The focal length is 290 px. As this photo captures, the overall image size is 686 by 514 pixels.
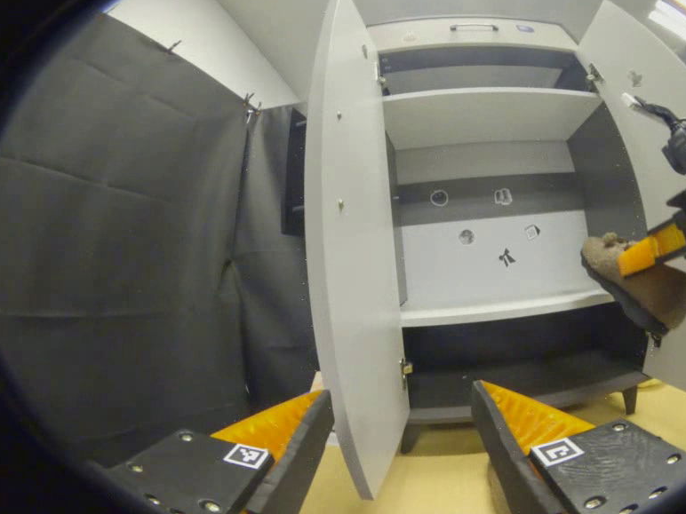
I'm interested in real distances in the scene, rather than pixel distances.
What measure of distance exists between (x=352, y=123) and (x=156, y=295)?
2.626 feet

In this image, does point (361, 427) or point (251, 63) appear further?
point (251, 63)

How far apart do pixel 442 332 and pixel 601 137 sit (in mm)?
649

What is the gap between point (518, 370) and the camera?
18.48 inches

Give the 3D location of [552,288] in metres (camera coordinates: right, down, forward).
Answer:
(0.505, 0.096, 0.554)

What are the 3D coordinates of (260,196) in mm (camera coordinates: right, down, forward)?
(-337, -269, 1090)

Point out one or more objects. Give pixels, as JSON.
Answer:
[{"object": "wooden floor", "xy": [427, 492]}]

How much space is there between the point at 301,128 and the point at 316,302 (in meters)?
0.184

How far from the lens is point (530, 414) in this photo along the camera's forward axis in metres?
0.089

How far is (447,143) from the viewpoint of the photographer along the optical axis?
65.1cm

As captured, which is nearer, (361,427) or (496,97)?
(361,427)

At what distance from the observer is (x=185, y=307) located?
82.5 centimetres

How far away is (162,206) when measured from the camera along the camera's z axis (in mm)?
784

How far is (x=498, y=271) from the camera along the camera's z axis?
0.608 meters

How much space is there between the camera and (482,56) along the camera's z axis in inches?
17.23

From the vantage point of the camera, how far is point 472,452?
0.366 meters

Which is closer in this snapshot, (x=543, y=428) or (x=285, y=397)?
(x=543, y=428)

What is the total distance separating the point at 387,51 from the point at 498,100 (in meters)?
0.276
